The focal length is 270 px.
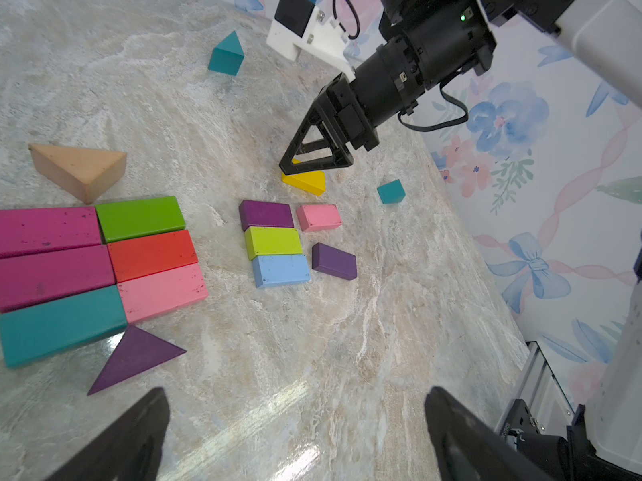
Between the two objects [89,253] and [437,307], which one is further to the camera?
[437,307]

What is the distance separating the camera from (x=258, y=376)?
0.235 metres

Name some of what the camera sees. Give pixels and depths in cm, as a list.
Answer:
- teal prism (226, 56): 33.1 cm
- purple prism (132, 358): 16.0 cm
- small teal block (391, 191): 47.3 cm
- pink brick (319, 217): 33.8 cm
- loose purple brick (334, 259): 32.6 cm
- tan prism (80, 168): 18.0 cm

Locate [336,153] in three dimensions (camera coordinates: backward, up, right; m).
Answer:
(-0.277, 0.082, 0.014)

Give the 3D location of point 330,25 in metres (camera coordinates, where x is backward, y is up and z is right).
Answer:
(-0.264, 0.194, 0.008)

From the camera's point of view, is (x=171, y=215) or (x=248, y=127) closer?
(x=171, y=215)

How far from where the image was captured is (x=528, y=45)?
1.912ft

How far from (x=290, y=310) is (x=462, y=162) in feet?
1.991

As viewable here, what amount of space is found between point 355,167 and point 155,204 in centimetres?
32.4

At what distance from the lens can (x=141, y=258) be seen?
0.196m

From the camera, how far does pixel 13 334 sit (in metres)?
0.140

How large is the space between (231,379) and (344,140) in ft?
0.748

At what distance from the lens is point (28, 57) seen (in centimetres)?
21.0

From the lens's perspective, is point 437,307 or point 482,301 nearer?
point 437,307

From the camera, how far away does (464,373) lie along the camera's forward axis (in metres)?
0.431

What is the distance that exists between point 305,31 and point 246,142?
5.11 inches

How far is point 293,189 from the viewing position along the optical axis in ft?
1.147

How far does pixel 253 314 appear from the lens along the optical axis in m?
0.253
